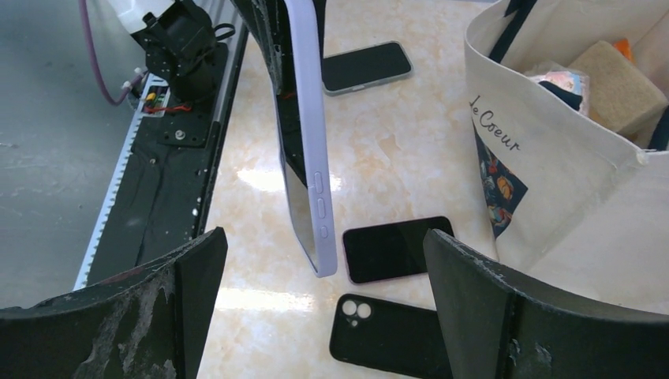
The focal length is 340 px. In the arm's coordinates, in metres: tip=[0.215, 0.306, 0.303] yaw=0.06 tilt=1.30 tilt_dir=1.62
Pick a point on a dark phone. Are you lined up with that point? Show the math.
Dark phone: at (382, 246)
Spot straight below the gripper: (322, 260)
Error right in the image ≈ 0.082 m
Error up in the image ≈ 0.075 m
Image right, in the arm's axes = (cos(yaw), sin(yaw)) = (cos(0.06), sin(0.06)) = (0.998, 0.060)
Image up, in the arm's axes = (-sin(yaw), cos(yaw)) = (-0.060, 0.998)
Move = error right · image right + error up · image up = 0.082 · (0.998, 0.060) + 0.075 · (-0.060, 0.998) = (0.077, 0.080) m
Target = tip + move = (0.215, 0.306) + (0.077, 0.080) = (0.292, 0.386) m
Distance to move = √(0.077² + 0.080²) = 0.111 m
Lined up (within 0.02 m)? 0.111 ≥ 0.02, so no
